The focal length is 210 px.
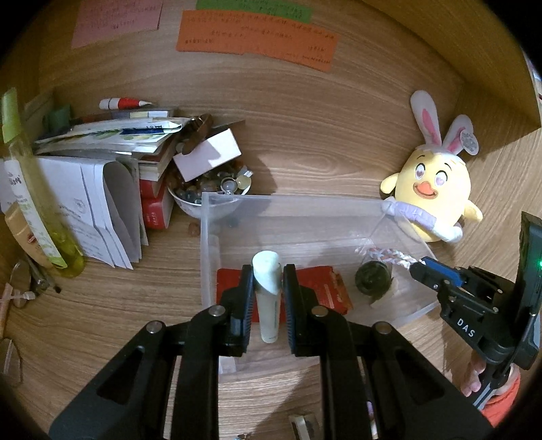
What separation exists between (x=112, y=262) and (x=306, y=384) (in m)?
0.237

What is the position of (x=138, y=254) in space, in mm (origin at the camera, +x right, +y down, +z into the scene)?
(-152, 42, 203)

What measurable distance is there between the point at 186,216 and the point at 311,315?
0.243 metres

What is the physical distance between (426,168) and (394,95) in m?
0.136

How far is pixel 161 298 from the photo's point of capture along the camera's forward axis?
0.182m

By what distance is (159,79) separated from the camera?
19.8cm

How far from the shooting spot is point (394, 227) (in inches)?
10.31

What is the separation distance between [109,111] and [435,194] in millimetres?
509

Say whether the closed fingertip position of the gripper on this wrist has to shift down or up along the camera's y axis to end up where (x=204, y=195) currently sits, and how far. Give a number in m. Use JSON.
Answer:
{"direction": "up", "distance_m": 0.057}

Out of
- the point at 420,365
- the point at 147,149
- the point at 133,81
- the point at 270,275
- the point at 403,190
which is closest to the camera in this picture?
the point at 420,365

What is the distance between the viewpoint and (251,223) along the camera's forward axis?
9.18 inches

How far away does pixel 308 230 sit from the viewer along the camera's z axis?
10.41 inches

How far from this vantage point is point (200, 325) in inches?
2.62

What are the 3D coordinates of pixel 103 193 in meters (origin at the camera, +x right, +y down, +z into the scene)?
(-0.128, -0.019, 0.121)

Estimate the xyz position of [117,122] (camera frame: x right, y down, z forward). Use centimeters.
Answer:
(-15.3, -9.6, 15.0)

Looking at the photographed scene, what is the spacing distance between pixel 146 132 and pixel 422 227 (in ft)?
1.284

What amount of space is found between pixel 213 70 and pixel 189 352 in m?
0.284

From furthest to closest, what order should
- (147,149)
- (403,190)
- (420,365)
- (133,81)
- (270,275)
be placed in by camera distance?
(403,190)
(133,81)
(147,149)
(270,275)
(420,365)

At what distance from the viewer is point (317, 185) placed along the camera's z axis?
36.9 centimetres

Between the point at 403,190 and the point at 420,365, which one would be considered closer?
the point at 420,365

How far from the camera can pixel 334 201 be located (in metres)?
0.235

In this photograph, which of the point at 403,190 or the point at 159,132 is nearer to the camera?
the point at 159,132

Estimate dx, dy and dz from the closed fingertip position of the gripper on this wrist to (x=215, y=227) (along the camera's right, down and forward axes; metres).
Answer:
(-0.061, -0.025, 0.095)

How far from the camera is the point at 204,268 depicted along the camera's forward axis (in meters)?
0.135

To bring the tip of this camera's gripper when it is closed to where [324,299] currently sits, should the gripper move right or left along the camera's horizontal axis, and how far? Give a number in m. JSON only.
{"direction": "right", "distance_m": 0.051}

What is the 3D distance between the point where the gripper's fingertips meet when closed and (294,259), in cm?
12.9

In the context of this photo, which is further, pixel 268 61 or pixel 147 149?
pixel 268 61
